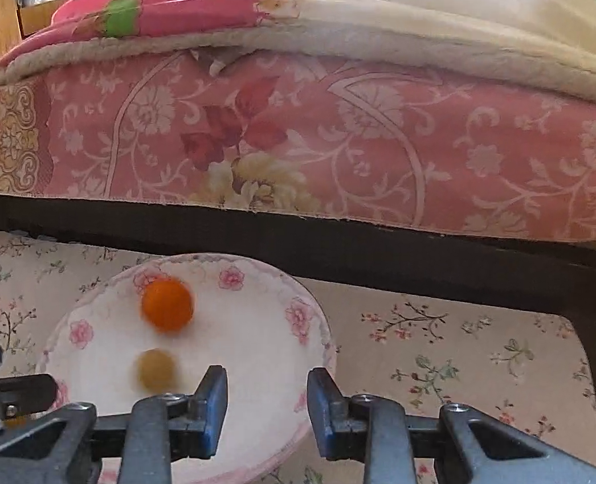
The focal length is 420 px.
Is the surface at (517,462) nearer to the point the photo was taken from than the surface at (98,86)? Write 1 for yes and 0 for no.

1

Let me know the depth of the surface at (533,84). Answer in mm. Answer in a sentence.

The picture puts the surface at (533,84) at a depth of 231 mm.

Is the surface at (173,214) out past 520 mm from the camera? Write 1 for yes and 0 for no.

0

Find the depth of the surface at (145,0). Answer in mm. Answer in a sentence.

The range from the camera to the surface at (145,0) is 272 mm.

